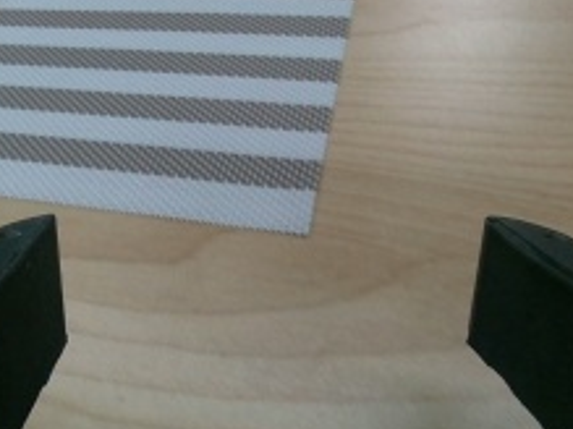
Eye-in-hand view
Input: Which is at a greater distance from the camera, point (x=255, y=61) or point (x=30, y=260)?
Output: point (x=255, y=61)
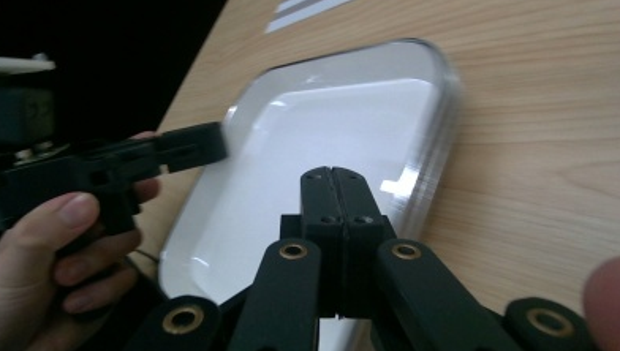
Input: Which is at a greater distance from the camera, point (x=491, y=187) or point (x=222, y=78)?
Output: point (x=222, y=78)
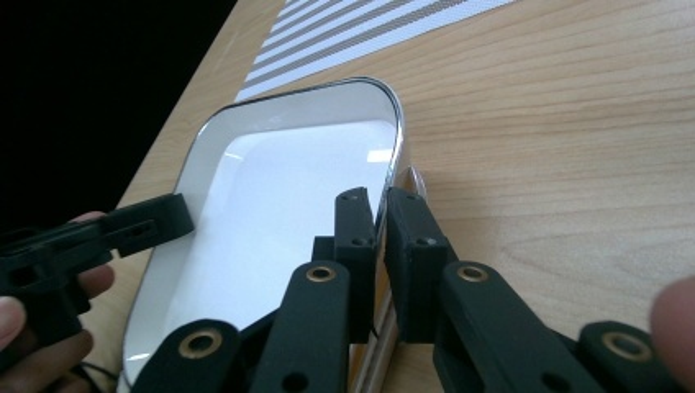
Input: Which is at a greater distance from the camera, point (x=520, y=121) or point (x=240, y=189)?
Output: point (x=240, y=189)
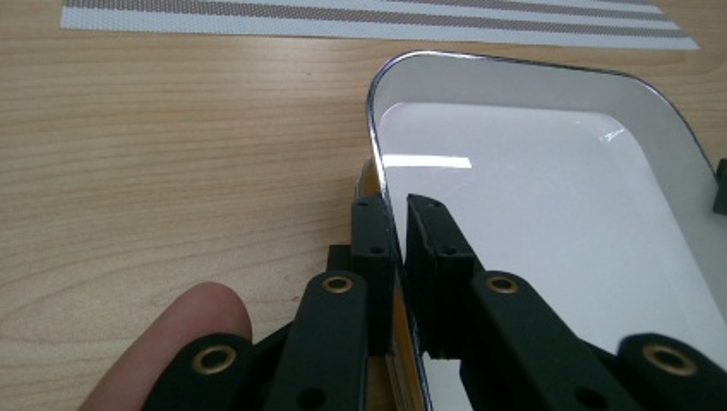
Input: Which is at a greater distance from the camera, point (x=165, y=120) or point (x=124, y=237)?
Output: point (x=165, y=120)
